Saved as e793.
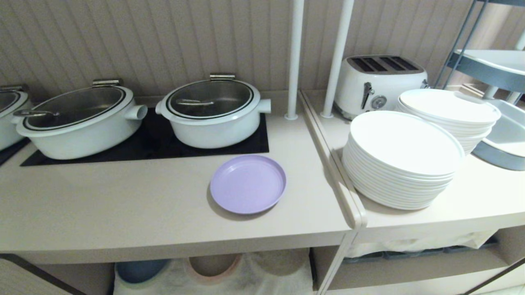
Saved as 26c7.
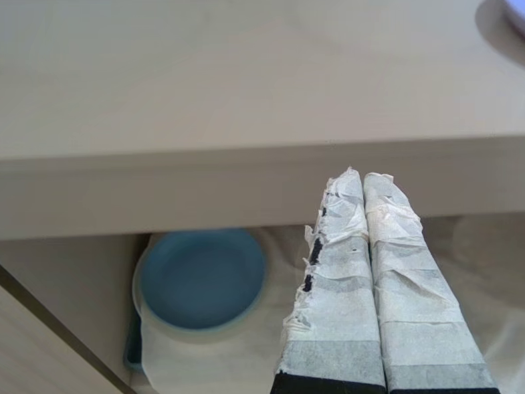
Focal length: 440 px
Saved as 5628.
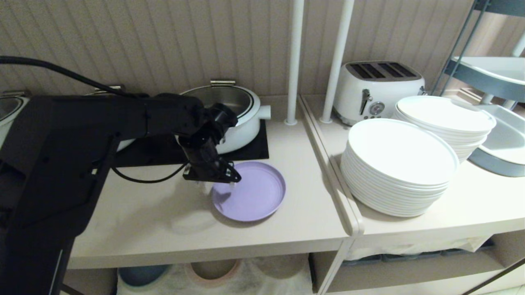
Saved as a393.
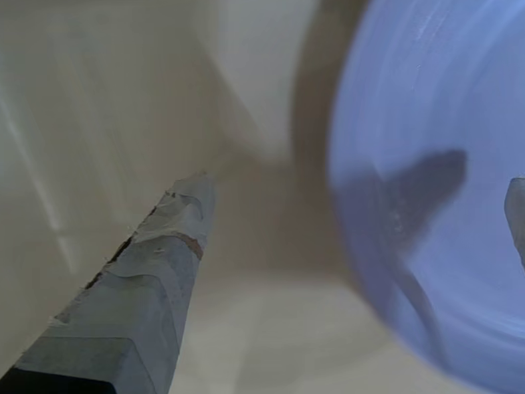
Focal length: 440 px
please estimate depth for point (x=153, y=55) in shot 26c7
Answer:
0.383 m
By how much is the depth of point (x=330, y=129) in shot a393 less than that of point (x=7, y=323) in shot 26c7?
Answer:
0.365 m
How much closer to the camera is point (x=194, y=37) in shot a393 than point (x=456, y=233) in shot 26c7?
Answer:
0.589 m
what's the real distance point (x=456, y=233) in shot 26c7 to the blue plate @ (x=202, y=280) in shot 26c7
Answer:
0.436 m
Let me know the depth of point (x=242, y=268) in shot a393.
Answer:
0.157 m
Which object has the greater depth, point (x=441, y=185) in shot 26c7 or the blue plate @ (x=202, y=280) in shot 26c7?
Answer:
the blue plate @ (x=202, y=280) in shot 26c7
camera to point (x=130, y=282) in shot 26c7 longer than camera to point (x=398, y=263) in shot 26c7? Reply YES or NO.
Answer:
YES
